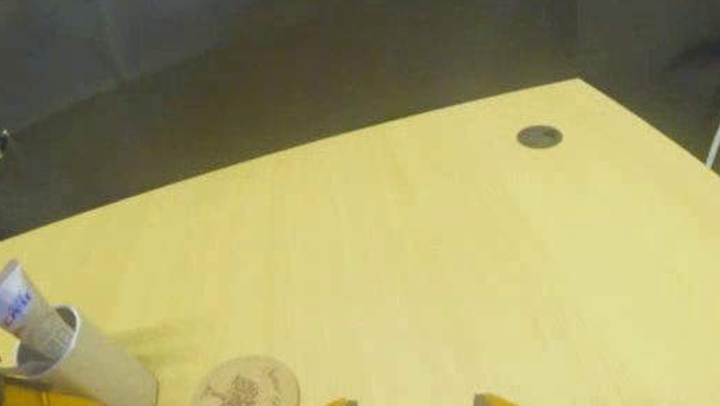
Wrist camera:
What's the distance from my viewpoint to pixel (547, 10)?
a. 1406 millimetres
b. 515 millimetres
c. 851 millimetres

b.

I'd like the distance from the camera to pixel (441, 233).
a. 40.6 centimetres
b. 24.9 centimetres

a.

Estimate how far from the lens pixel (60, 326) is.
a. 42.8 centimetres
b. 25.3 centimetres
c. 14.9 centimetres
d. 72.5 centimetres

b.

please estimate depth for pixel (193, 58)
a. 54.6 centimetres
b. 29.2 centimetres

a.

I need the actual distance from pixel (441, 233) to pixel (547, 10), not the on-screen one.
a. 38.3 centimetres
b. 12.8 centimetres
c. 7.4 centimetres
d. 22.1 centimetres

a.

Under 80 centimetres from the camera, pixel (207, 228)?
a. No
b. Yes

b.

